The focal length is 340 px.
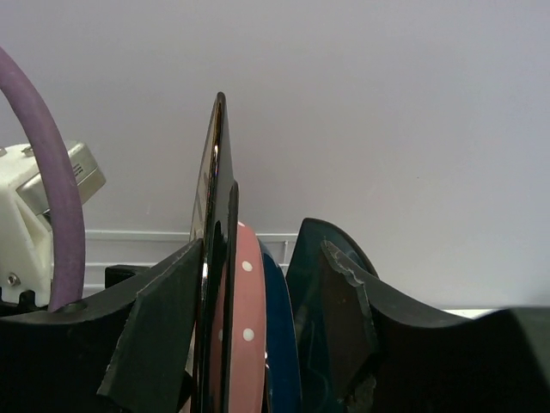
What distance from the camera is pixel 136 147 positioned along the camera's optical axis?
0.310 metres

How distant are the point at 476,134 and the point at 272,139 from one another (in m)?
0.210

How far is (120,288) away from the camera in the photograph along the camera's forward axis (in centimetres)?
9.0

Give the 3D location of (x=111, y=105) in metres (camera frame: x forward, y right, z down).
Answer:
(0.287, -0.141, -0.091)

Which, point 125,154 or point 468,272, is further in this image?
point 468,272

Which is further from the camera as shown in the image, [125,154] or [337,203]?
[337,203]

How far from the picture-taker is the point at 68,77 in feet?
0.889

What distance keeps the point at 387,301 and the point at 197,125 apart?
0.264 meters

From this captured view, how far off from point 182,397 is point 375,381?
0.075 meters

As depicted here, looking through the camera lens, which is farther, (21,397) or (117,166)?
(117,166)

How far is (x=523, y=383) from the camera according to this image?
0.115 feet

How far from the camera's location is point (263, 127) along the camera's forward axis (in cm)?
31.5

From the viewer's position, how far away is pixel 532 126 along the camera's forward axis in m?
0.343

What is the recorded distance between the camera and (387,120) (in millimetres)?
324

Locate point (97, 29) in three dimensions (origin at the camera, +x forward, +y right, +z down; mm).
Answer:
(255, -137, -139)

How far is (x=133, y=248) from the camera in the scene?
366 millimetres

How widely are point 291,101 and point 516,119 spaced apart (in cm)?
23.2

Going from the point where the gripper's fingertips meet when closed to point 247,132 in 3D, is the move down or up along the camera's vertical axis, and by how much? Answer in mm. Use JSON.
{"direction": "up", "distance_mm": 90}

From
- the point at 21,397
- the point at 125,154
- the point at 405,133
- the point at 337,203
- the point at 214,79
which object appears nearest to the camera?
the point at 21,397

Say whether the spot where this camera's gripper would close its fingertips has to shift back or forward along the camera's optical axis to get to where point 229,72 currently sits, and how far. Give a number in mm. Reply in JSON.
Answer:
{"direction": "forward", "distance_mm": 135}

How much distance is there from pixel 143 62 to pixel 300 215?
211 mm

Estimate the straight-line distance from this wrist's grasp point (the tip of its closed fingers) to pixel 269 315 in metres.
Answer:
0.105

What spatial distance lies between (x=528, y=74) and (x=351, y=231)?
0.745 ft

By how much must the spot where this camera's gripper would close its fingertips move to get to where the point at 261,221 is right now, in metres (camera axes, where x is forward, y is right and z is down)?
(0.223, -0.009, -0.006)

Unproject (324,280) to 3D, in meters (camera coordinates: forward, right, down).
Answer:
(0.131, 0.019, 0.027)

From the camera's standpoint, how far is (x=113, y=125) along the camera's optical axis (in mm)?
296

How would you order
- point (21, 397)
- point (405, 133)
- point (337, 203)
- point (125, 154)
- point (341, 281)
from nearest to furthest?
point (21, 397)
point (341, 281)
point (125, 154)
point (405, 133)
point (337, 203)
